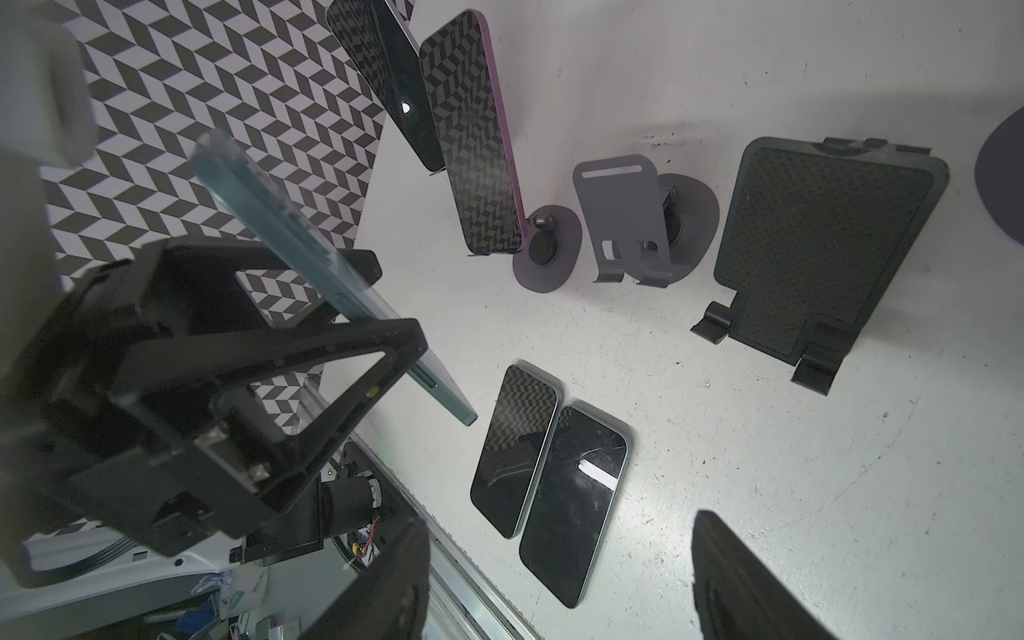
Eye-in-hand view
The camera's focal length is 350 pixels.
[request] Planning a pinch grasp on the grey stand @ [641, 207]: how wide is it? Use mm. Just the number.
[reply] 100
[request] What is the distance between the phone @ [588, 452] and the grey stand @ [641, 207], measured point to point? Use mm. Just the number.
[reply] 181
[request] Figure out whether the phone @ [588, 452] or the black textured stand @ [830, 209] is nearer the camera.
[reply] black textured stand
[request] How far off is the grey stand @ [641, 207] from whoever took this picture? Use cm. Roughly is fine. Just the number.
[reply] 22
